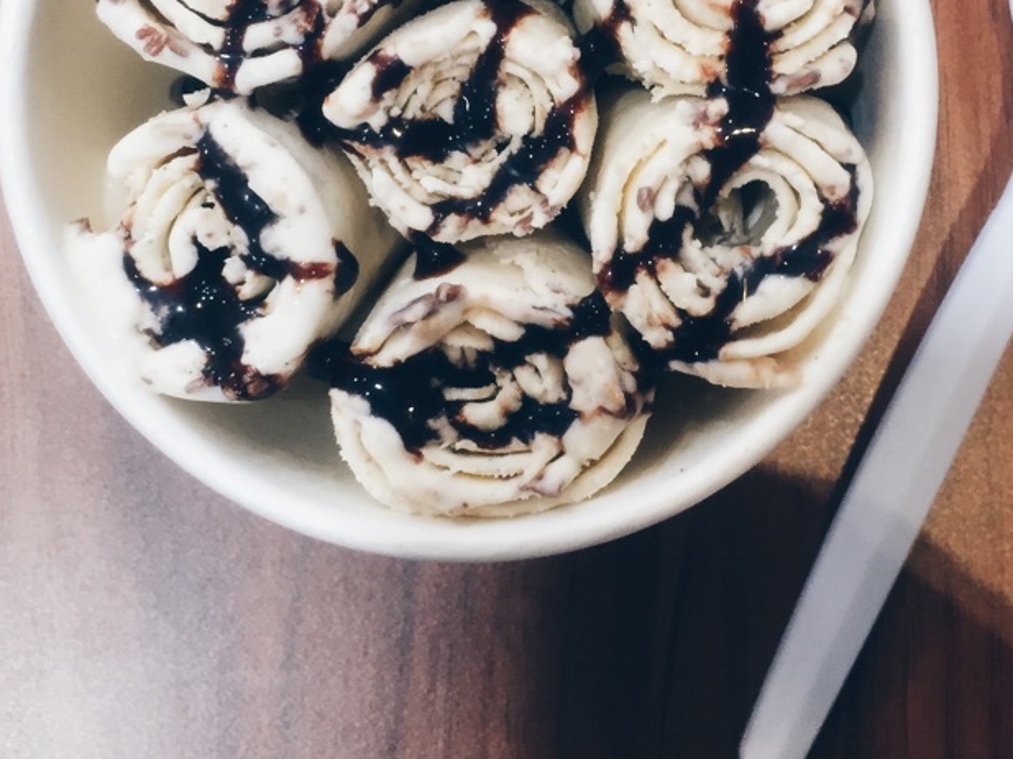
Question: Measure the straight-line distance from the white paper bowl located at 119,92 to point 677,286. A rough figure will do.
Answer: approx. 8 centimetres

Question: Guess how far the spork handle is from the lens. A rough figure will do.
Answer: approx. 23 centimetres

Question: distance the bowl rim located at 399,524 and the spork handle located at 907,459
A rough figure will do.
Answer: approx. 8 centimetres

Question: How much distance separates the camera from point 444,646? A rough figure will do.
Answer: approx. 25 centimetres

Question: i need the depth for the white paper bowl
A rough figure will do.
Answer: approx. 21 centimetres

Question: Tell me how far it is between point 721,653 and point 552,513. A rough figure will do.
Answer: approx. 7 centimetres

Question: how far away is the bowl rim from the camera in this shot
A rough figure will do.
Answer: approx. 19 centimetres

